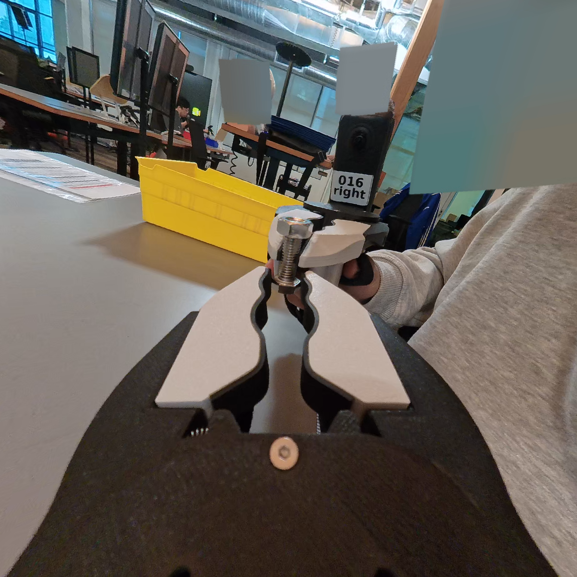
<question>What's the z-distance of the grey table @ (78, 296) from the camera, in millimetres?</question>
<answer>roughly 233 millimetres</answer>
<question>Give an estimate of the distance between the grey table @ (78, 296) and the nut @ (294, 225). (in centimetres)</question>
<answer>roughly 23.7 centimetres</answer>
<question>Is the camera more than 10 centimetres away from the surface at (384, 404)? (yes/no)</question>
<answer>no</answer>
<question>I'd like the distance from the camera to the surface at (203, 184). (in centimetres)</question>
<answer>roughly 38.4 centimetres</answer>
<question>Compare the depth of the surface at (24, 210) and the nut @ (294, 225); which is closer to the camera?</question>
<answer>the nut @ (294, 225)</answer>
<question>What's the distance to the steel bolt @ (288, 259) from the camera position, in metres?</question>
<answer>roughly 0.133 metres</answer>
